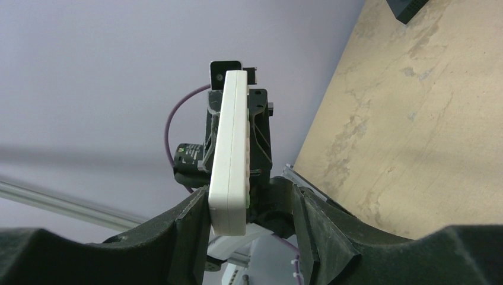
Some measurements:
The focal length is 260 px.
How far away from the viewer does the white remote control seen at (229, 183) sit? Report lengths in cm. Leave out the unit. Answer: 13.3
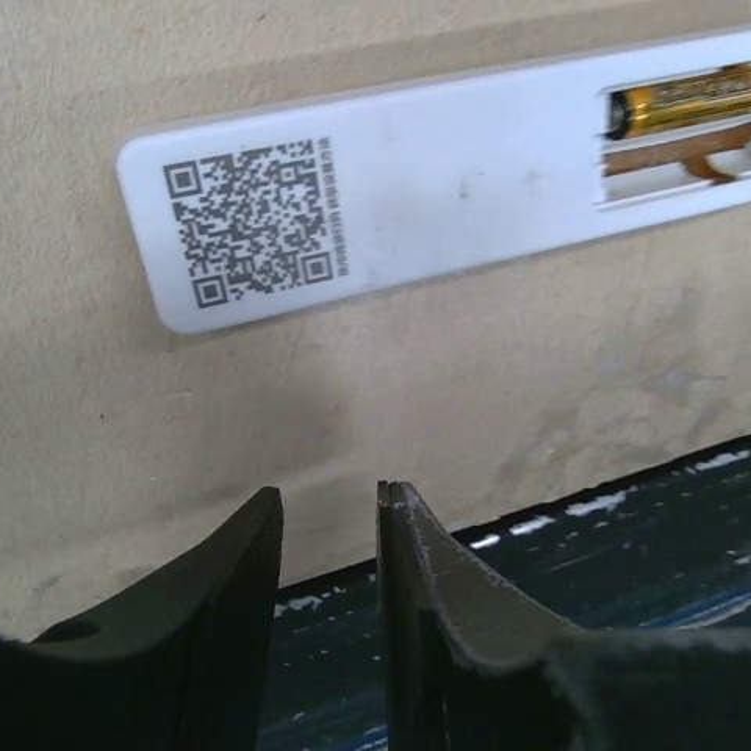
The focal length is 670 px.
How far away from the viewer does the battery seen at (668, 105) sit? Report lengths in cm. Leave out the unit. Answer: 13.2
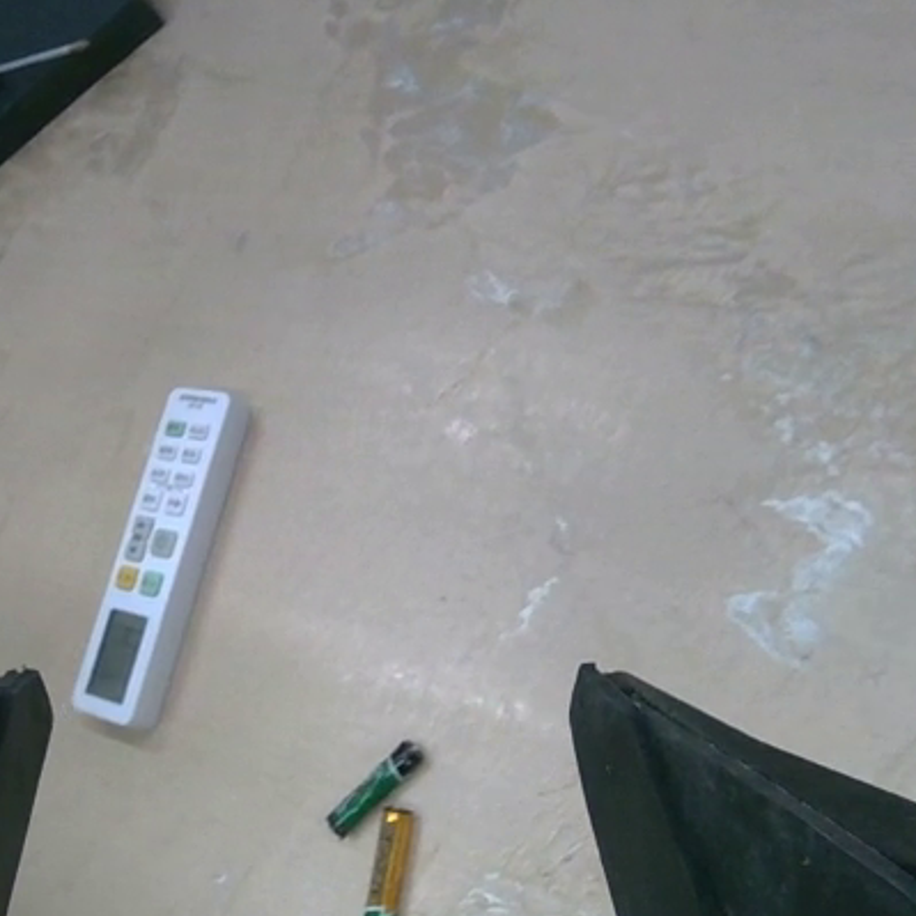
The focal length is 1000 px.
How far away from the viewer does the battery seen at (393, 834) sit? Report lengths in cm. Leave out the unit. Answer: 35.6
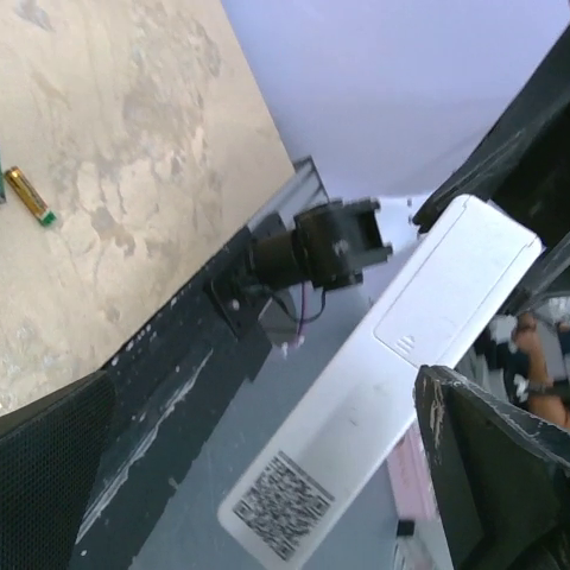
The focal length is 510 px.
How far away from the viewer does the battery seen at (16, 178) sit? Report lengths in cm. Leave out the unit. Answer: 33.7
